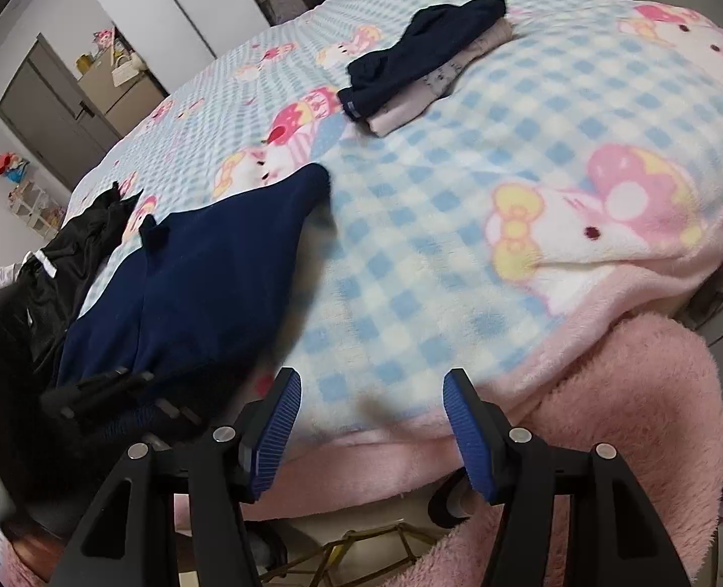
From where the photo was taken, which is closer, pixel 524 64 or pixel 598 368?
pixel 598 368

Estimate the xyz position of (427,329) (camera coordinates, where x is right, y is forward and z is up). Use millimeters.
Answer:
(33, 152, -18)

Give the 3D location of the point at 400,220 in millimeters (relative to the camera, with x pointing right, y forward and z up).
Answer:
(23, 186, 45)

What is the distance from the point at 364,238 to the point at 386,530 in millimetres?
536

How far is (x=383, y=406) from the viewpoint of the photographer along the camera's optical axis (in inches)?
5.90

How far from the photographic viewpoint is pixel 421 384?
145 millimetres

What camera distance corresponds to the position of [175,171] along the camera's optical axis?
17.98 inches

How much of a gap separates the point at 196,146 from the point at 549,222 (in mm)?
584

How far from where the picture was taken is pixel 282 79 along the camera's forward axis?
0.484 metres

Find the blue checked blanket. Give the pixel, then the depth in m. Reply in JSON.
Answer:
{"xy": [472, 219], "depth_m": 0.166}

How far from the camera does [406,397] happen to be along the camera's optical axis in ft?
0.480

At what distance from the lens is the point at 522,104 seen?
0.162 meters

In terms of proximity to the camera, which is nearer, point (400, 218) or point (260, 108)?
point (400, 218)

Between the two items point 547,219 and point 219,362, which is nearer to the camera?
point 547,219

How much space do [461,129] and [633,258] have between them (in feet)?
0.499

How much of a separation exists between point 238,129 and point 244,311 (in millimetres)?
374

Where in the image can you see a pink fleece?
[648,446]

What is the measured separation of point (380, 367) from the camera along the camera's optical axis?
0.515ft

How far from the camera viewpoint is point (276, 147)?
0.328 metres
